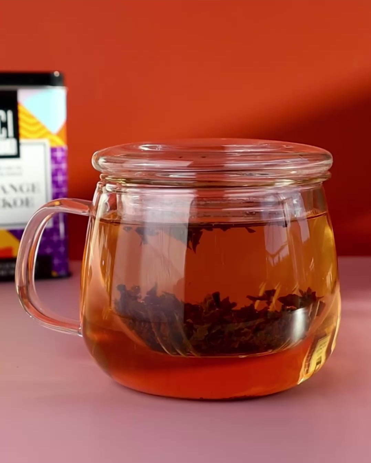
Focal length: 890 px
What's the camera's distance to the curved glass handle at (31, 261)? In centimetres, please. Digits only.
34.7

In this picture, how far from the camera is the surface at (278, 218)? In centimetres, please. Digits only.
31.7

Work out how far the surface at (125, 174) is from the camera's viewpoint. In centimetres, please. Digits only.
32.1

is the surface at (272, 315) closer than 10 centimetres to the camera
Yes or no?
no

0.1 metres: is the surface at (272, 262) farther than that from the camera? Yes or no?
yes

